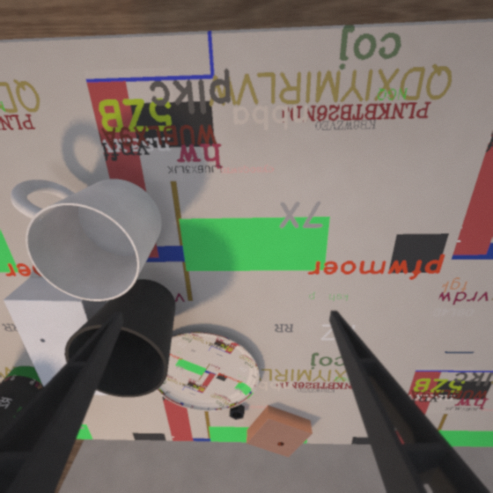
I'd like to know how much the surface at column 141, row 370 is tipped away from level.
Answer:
81 degrees
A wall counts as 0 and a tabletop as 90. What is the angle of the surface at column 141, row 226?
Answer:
3 degrees
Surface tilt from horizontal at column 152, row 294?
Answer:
81 degrees
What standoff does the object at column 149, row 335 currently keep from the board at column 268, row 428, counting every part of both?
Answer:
7.1 inches
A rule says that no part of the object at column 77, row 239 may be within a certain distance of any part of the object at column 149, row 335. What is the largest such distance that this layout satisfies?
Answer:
0.6 inches
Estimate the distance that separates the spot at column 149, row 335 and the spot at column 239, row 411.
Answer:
8.7 inches
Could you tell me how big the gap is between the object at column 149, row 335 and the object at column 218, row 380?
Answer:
0.6 inches
